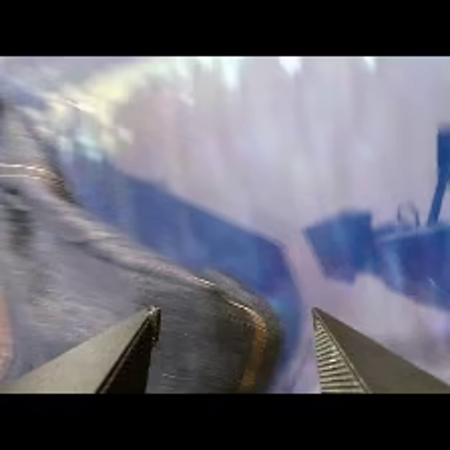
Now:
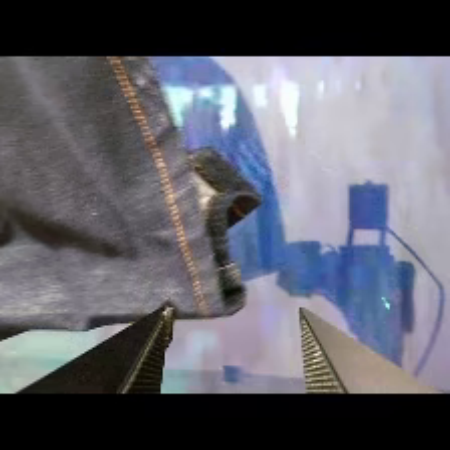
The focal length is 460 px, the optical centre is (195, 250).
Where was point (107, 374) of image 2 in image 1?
on the gripper
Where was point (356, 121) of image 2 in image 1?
out of view
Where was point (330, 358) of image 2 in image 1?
on the gripper
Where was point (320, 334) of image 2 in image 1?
on the gripper
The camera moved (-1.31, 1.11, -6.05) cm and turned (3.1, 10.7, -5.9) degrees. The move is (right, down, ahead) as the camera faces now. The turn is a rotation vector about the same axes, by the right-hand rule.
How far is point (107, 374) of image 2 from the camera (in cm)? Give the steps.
Same point in image 1: it moves with the camera, so can't triangulate
Depth by eye ≈ 11.0 cm
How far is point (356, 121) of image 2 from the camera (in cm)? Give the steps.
Same point in image 1: out of view, so can't triangulate
Depth by eye ≈ 26.7 cm
